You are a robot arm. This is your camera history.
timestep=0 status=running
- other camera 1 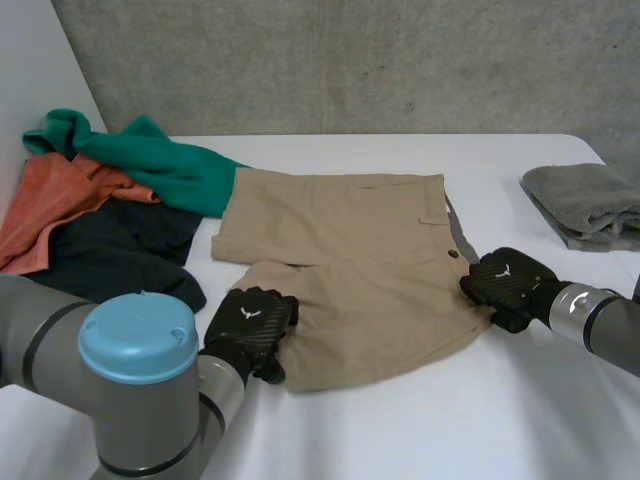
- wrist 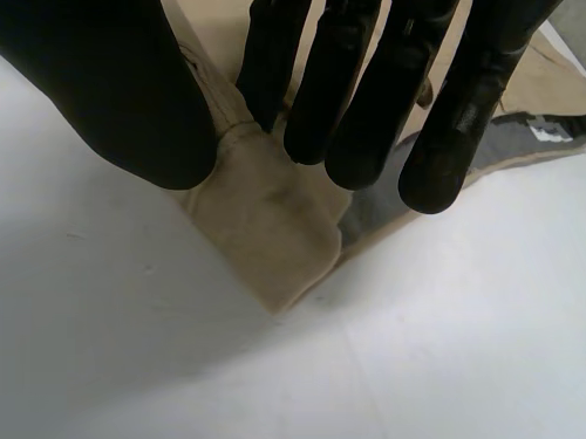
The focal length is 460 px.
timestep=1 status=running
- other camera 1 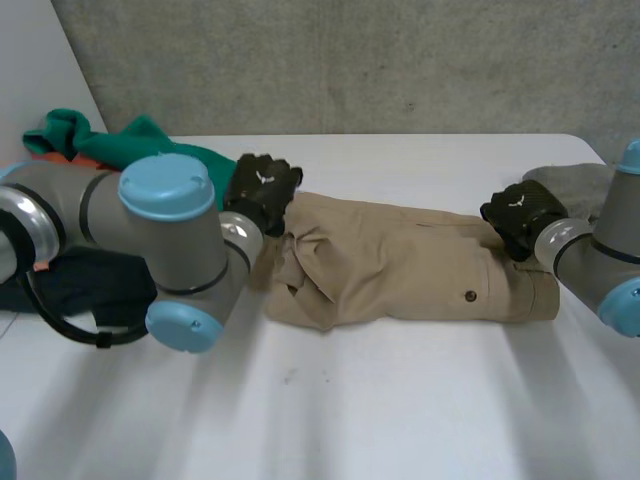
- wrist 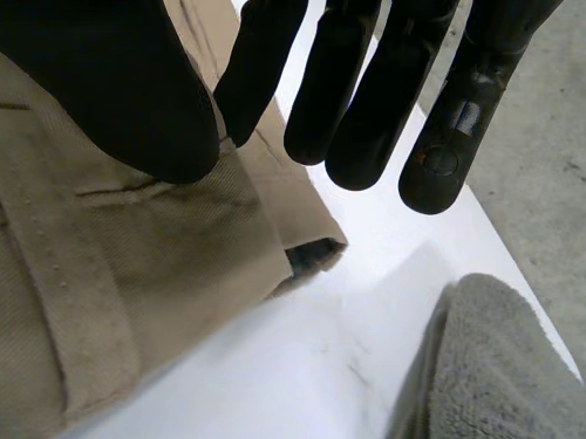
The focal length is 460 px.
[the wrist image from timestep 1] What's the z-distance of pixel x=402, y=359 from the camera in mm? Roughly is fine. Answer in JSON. {"value_mm": 282}
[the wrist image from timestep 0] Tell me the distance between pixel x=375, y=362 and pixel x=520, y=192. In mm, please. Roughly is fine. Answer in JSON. {"value_mm": 165}
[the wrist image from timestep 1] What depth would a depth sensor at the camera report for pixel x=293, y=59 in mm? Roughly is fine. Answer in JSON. {"value_mm": 363}
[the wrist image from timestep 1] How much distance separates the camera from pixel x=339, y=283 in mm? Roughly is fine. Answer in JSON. {"value_mm": 270}
